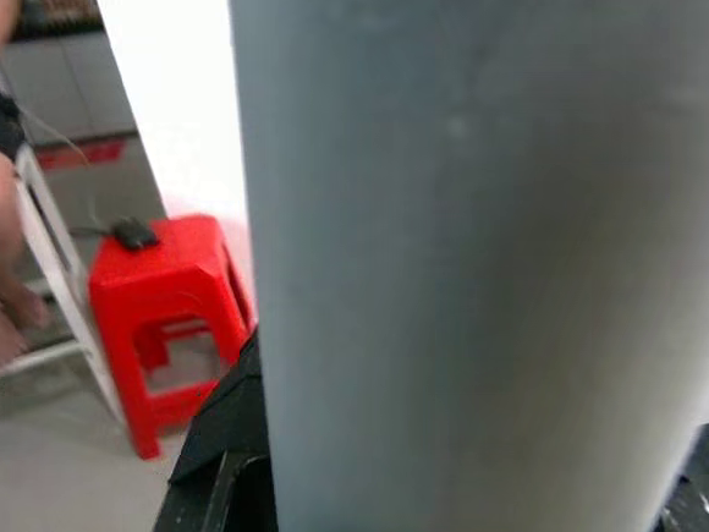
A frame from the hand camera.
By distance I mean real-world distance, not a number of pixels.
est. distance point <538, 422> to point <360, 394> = 1.9 centimetres
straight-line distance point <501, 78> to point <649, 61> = 1.3 centimetres
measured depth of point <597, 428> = 5.3 centimetres
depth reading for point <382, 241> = 4.9 centimetres
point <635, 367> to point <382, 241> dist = 2.9 centimetres
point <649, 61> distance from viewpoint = 4.3 centimetres
